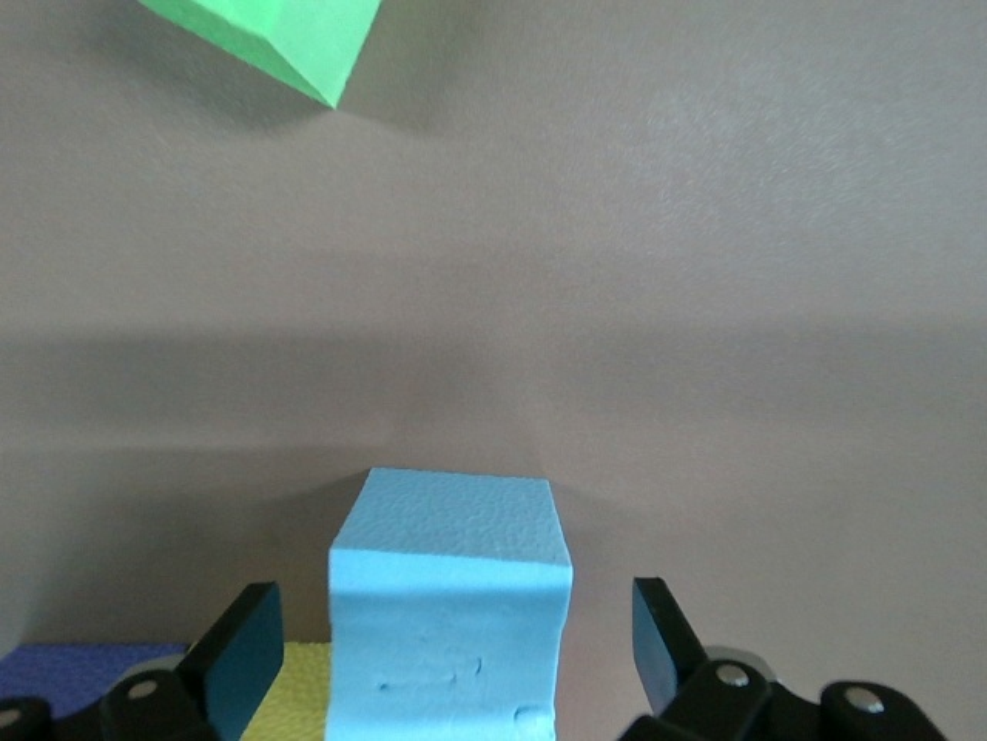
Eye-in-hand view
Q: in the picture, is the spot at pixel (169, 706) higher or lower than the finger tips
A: Lower
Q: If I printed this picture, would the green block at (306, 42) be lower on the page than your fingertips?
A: No
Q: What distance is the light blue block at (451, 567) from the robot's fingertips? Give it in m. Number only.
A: 0.031
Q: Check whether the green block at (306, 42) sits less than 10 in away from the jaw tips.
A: Yes
